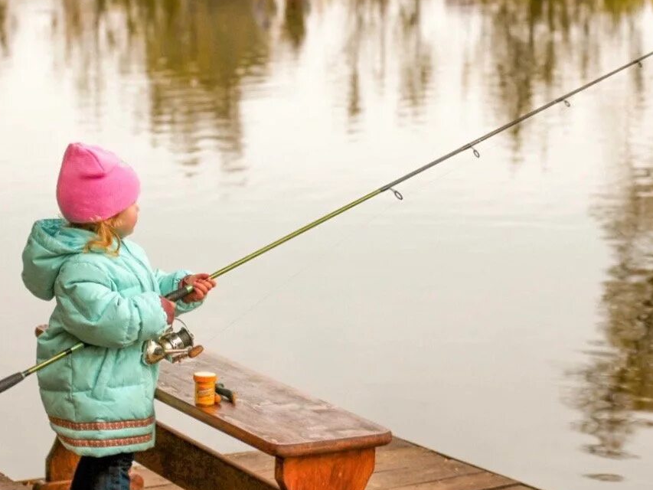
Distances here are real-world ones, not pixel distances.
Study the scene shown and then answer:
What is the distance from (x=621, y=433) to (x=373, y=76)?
11.8 m

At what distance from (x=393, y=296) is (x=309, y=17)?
54.5ft

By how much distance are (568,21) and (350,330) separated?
54.9 ft

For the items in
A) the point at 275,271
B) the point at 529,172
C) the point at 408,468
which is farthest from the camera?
the point at 529,172

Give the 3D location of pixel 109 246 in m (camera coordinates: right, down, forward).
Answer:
(-0.50, 0.00, 4.07)

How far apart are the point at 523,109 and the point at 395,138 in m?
2.06

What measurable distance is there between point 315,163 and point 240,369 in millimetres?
7662

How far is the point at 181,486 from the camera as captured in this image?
15.3 ft

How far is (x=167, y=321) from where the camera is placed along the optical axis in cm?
408

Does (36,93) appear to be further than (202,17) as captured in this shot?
No

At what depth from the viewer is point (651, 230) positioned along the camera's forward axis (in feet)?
32.6

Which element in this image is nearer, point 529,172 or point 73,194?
point 73,194

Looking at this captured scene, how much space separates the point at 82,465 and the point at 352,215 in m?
6.29

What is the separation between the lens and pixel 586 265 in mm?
9047

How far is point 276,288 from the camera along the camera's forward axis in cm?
849

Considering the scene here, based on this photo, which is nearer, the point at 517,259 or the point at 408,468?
the point at 408,468

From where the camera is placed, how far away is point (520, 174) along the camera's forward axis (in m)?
11.9

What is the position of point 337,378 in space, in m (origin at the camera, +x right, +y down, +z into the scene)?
(0.05, 0.52, 6.96)

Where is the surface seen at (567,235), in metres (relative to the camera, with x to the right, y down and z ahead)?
(1.33, -0.05, 9.81)

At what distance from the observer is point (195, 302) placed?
168 inches

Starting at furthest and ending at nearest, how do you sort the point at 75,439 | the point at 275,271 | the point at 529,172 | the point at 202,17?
the point at 202,17 → the point at 529,172 → the point at 275,271 → the point at 75,439

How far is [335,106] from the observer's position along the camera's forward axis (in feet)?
50.9

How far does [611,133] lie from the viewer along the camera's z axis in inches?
553
